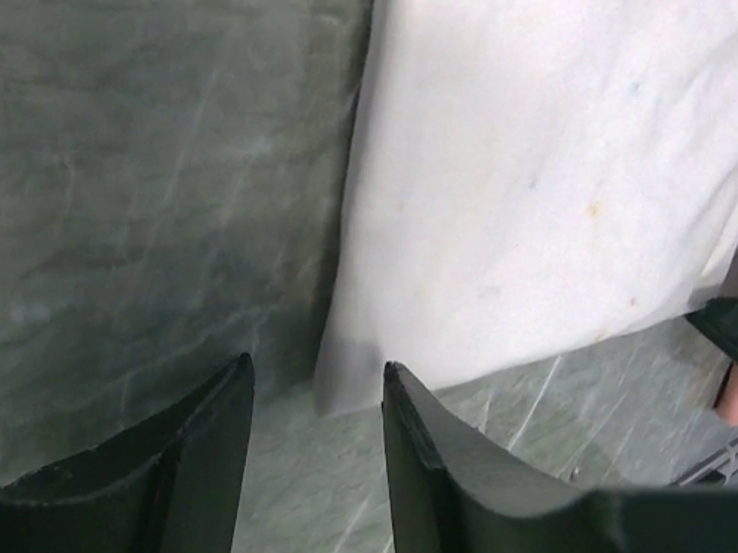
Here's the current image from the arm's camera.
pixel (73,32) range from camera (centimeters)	10.2
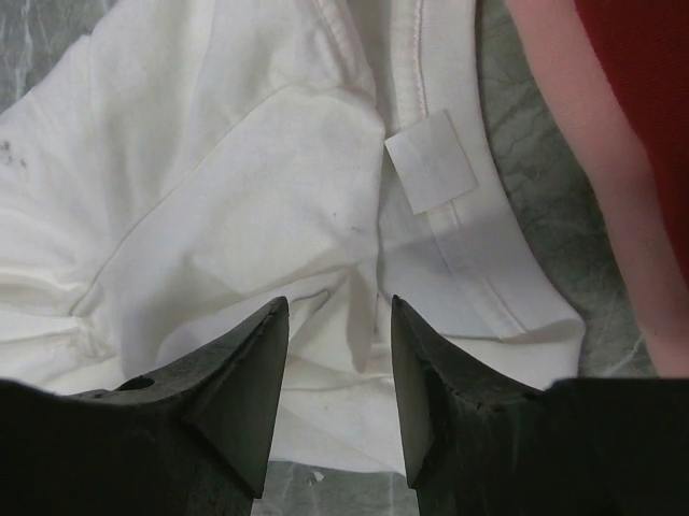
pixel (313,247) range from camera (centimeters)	18.8
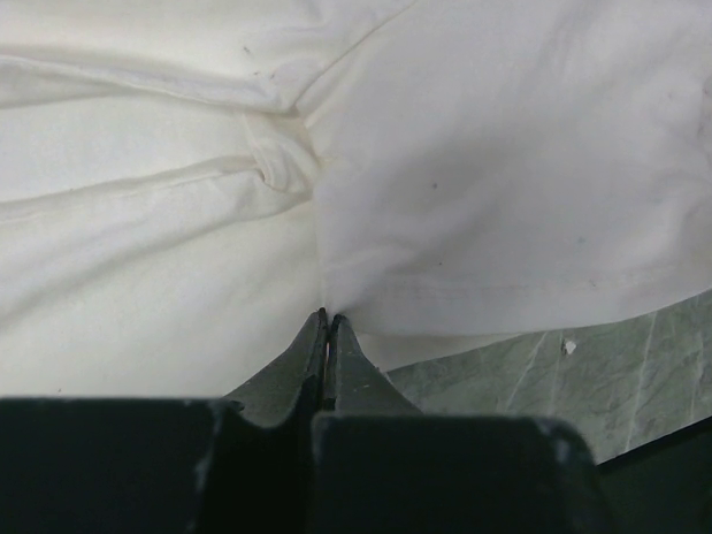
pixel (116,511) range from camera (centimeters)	2.9
